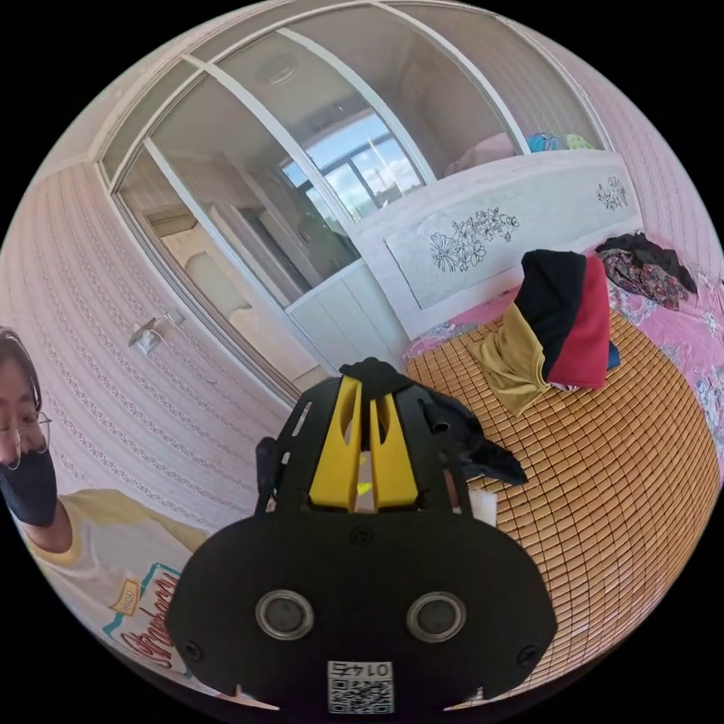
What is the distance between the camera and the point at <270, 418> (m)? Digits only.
1.65
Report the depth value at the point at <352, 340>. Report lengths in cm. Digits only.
149
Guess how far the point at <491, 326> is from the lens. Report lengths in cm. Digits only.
89
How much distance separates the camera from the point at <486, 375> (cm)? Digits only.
69
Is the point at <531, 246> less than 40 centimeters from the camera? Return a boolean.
false
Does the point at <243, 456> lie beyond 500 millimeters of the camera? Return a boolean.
true
